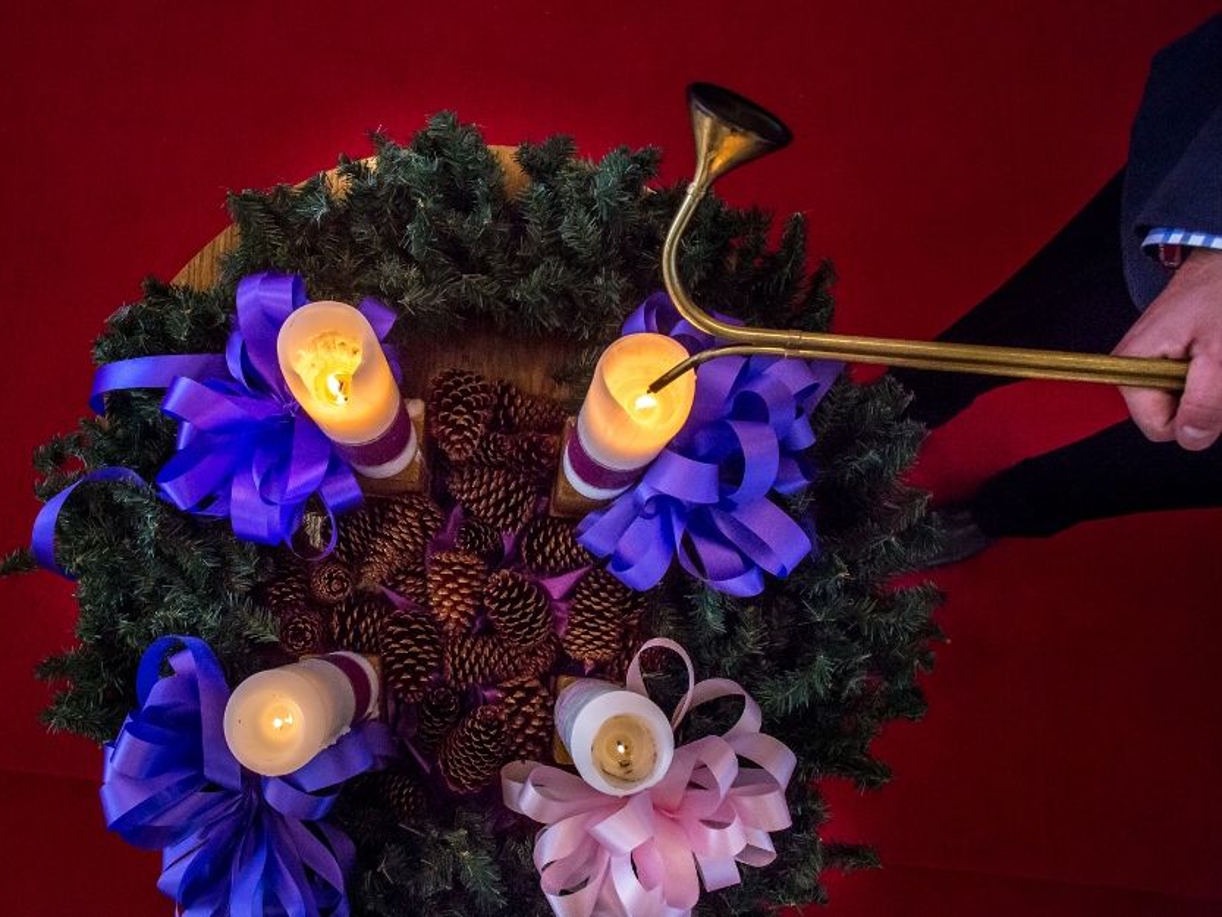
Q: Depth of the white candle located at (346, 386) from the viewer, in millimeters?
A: 752 mm.
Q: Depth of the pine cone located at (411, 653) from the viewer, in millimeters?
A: 864 mm.
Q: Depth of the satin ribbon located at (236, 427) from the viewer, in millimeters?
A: 802 mm.
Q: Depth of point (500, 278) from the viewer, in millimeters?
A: 874 mm.
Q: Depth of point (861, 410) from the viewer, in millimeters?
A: 842 mm.
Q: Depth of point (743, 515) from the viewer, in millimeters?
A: 780 mm.
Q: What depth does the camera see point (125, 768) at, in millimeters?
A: 755 mm.
